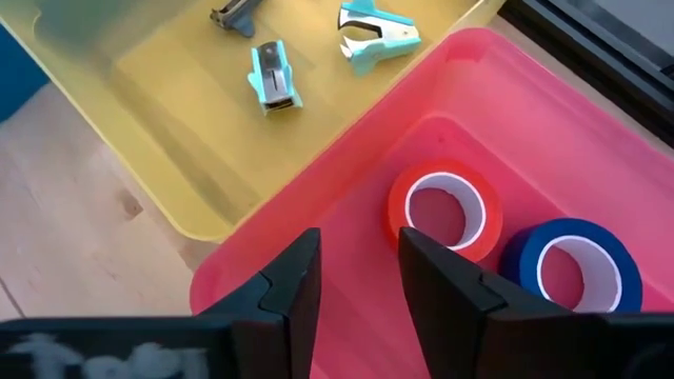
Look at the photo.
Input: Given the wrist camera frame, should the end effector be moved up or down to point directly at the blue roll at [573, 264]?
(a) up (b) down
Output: b
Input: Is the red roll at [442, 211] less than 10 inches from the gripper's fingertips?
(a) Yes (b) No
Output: a
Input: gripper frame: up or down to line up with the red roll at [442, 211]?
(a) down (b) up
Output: a
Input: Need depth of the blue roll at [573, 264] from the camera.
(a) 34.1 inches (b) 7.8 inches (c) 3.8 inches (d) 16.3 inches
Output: b
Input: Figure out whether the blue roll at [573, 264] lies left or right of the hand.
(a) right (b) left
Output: a
